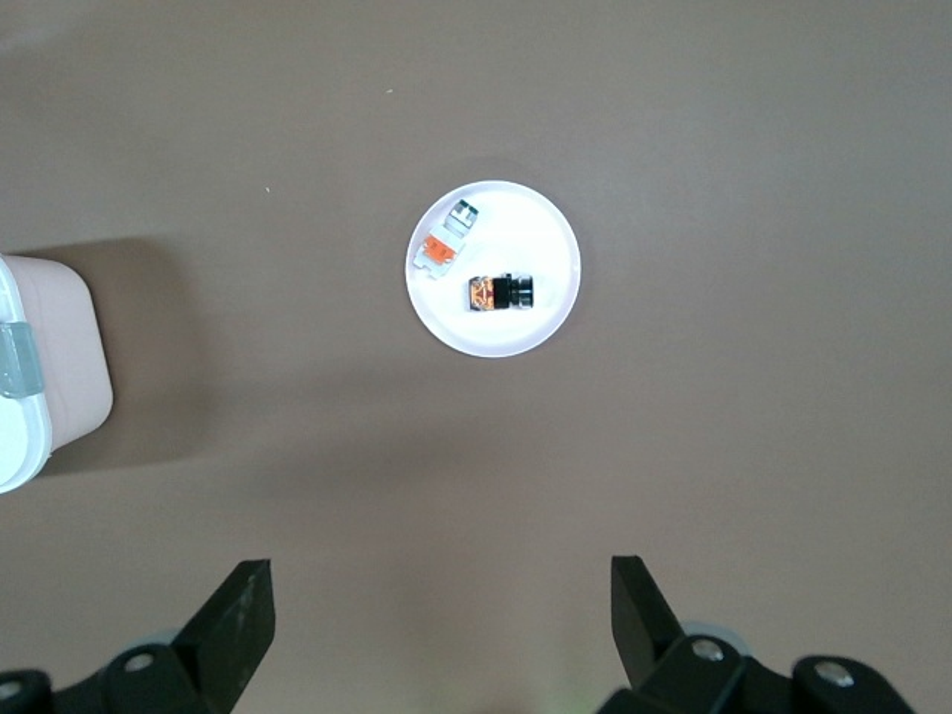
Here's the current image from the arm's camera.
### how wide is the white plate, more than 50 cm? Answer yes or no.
No.

